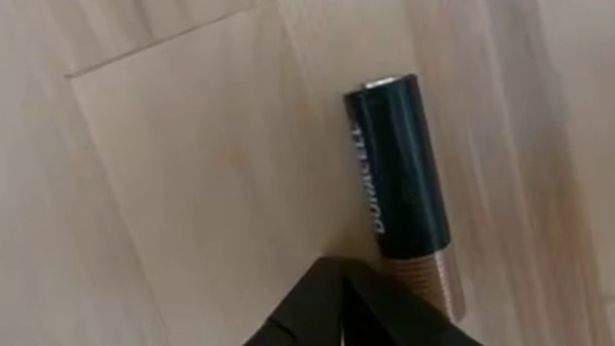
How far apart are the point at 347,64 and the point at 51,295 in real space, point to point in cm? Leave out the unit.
7.6
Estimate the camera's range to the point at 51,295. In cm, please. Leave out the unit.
10.2
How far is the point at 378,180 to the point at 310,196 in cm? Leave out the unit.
1.4
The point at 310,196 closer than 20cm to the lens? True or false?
True
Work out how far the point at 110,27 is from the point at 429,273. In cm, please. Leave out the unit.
7.2
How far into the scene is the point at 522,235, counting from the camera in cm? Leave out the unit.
9.3
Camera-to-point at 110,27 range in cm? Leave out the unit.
9.0
